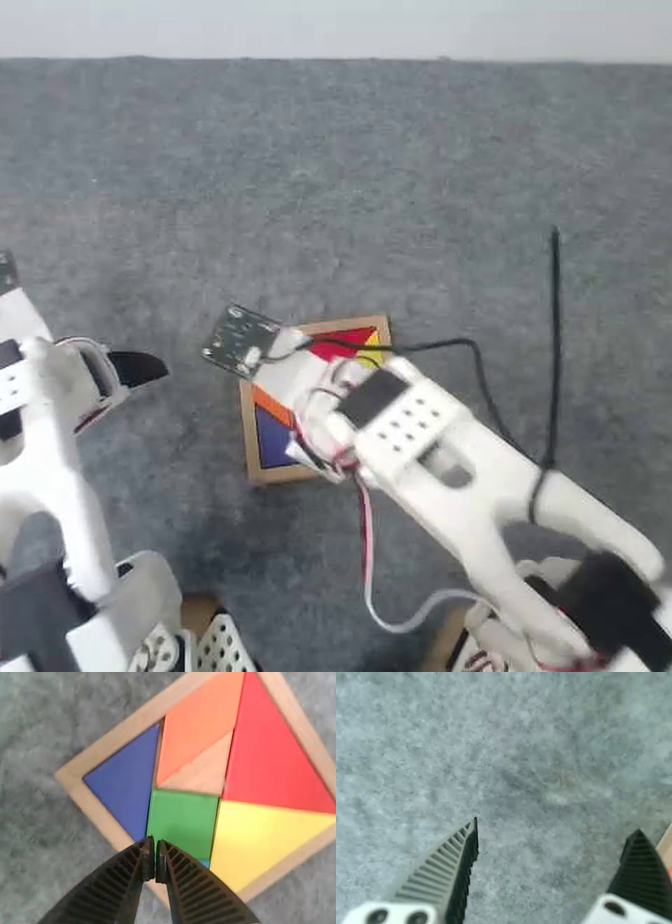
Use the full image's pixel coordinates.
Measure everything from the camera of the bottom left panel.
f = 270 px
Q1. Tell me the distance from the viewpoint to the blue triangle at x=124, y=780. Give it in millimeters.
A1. 145

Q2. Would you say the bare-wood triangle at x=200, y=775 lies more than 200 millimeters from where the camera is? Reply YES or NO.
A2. NO.

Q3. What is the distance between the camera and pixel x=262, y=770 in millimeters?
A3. 143

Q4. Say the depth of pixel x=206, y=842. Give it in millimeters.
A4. 149

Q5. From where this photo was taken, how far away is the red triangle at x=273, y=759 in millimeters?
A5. 143

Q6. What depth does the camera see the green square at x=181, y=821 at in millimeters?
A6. 147

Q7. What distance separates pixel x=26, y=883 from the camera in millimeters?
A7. 153

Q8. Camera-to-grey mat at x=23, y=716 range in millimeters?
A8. 139

